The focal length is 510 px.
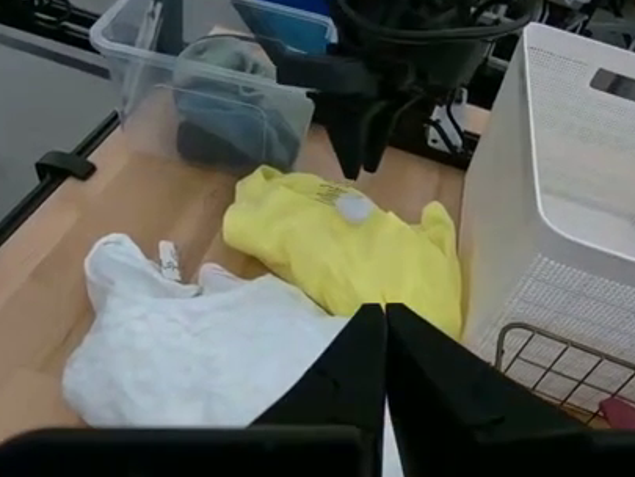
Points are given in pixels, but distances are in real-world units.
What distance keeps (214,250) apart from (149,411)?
0.228 metres

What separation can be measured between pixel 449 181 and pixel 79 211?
0.484m

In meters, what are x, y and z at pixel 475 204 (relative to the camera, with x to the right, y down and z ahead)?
(0.184, -0.039, 0.584)

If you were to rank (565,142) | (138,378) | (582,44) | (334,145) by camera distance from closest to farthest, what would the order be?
(138,378) → (334,145) → (582,44) → (565,142)

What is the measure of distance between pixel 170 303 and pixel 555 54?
525 millimetres

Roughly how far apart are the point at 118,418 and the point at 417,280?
0.945 ft

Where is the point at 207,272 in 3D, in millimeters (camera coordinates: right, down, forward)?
(-102, 32, 476)

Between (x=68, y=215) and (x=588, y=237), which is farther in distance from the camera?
(x=588, y=237)

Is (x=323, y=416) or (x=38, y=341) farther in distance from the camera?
(x=38, y=341)

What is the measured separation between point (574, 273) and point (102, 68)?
242.5 centimetres

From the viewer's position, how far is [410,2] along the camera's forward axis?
0.367 metres

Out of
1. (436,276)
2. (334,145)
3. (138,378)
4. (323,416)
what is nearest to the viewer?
(323,416)

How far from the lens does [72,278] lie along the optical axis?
502 millimetres

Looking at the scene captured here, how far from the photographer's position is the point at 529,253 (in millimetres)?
369

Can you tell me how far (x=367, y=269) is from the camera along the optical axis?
19.45 inches

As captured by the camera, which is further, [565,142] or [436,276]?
[565,142]

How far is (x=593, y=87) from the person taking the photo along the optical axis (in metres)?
0.630

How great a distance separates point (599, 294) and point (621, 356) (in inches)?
3.15

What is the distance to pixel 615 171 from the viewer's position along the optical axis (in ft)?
2.223

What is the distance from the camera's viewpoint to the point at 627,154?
0.658 m

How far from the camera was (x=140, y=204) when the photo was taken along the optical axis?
584 millimetres

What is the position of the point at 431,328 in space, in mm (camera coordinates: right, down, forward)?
(20, 16, 90)

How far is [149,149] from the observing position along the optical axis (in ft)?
2.087
